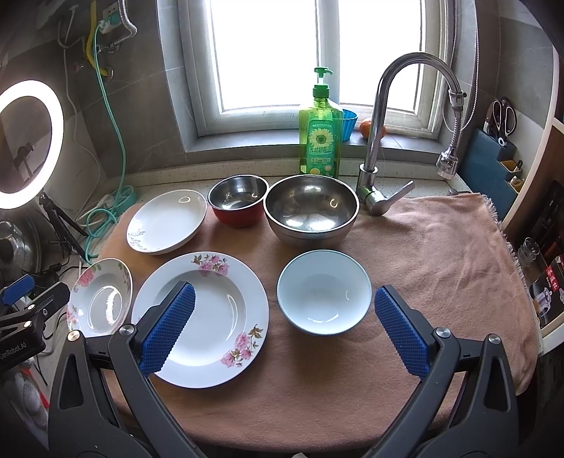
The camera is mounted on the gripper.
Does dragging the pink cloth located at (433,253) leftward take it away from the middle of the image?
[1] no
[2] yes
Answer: 1
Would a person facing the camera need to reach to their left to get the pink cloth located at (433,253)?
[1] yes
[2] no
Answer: 1
